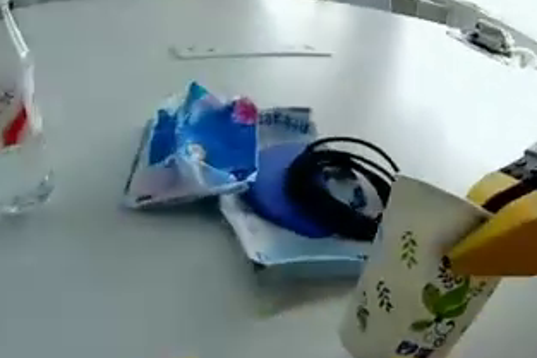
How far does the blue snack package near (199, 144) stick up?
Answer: ~44 mm
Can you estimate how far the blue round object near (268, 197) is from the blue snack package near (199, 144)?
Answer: ~74 mm
